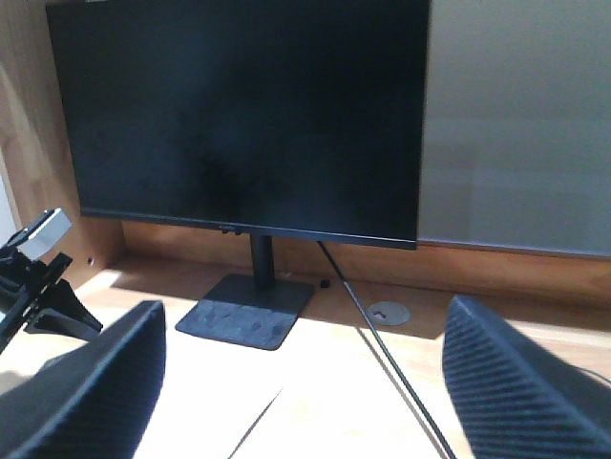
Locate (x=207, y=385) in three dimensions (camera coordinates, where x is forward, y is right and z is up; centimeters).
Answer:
(61.8, -12.3, -22.7)

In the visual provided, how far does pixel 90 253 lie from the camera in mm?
915

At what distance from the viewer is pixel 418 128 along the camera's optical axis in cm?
55.7

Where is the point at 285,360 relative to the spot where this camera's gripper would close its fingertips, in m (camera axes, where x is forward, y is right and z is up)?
(0.542, -0.023, -0.178)

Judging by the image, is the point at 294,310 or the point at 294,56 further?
the point at 294,310

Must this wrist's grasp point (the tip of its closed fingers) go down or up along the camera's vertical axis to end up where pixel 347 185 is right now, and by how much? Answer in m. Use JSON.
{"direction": "up", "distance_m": 0.065}

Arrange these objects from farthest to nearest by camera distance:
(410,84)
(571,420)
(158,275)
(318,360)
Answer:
(158,275) → (318,360) → (410,84) → (571,420)

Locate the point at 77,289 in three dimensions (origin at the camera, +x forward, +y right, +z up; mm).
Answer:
(885, -418, -144)

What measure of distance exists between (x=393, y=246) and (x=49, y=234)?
40.9 cm

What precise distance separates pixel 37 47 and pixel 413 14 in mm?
594

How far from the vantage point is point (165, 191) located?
0.711 meters

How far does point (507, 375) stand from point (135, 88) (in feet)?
2.236

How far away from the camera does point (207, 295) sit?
2.702ft

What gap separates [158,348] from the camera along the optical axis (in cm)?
10.1

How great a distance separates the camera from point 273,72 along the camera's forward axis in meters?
0.599

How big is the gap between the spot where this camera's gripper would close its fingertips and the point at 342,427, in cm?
48.7

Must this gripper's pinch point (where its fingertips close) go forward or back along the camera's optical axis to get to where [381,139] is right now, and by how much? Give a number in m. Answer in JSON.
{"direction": "forward", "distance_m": 0.457}

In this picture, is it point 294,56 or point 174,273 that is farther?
point 174,273

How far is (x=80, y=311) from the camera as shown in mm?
563

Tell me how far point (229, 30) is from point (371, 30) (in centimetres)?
18.3

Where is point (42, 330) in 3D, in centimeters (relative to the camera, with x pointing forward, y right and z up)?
(54.4, -29.7, -13.6)

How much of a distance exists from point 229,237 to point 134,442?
2.702 feet

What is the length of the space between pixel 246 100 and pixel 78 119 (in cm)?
28.8

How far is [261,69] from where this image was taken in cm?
60.3

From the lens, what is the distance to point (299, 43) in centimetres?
57.8

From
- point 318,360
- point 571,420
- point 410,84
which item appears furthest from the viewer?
point 318,360

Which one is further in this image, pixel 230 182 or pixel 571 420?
pixel 230 182
